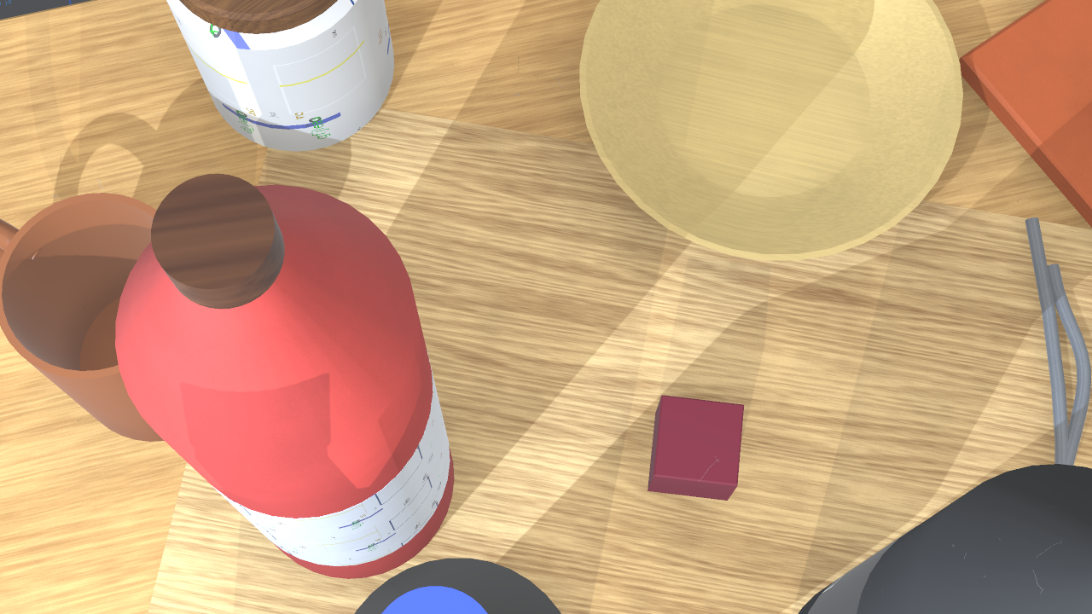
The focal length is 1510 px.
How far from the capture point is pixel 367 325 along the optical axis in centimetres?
42.1

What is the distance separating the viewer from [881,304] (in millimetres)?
691

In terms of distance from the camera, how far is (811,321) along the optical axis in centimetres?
68.9

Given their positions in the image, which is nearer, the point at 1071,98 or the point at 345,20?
the point at 345,20

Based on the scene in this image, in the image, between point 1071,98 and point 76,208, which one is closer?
point 76,208

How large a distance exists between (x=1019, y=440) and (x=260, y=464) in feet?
1.250

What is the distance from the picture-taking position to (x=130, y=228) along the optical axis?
0.615 meters

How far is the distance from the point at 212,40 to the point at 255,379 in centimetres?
24.8

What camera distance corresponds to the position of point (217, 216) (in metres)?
0.369

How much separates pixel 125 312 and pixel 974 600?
24.7 cm

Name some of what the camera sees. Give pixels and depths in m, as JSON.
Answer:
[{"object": "block", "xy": [696, 448], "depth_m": 0.635}, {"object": "plate", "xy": [772, 116], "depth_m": 0.715}]

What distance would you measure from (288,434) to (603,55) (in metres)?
0.338

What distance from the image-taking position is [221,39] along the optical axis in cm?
60.7

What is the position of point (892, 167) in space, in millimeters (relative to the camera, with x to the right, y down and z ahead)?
(160, -64, 698)

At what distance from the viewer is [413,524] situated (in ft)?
1.953

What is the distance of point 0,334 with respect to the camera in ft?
2.243

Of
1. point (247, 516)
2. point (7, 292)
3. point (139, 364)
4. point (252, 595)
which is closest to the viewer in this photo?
point (139, 364)

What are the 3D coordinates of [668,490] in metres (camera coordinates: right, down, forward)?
(0.053, 0.080, 0.657)
